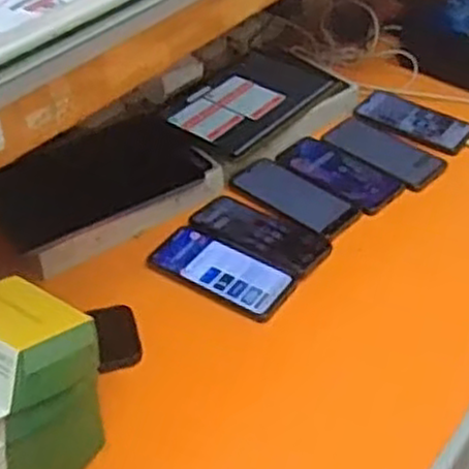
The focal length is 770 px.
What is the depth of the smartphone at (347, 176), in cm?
105.4
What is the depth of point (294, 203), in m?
1.00
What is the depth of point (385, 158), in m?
1.06
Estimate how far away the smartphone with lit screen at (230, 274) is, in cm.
90.8
